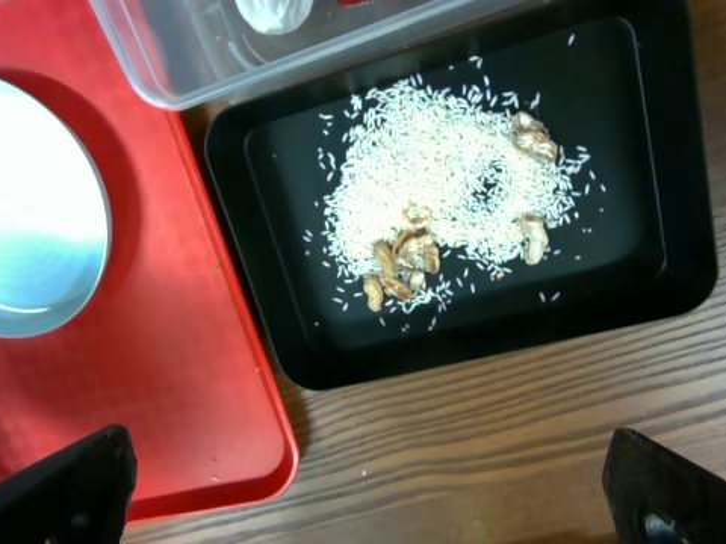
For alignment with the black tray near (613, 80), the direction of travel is right.
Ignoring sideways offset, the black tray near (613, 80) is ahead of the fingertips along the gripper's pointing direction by 23.9 centimetres.
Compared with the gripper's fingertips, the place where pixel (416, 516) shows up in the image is lower.
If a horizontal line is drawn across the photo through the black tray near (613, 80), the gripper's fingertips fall below it.
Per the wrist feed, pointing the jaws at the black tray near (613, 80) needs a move up.
